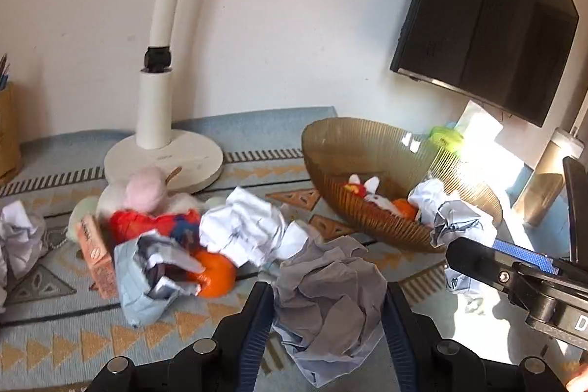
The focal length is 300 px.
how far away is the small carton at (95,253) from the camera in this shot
16.3 cm
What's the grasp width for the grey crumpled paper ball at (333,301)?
4.8 cm
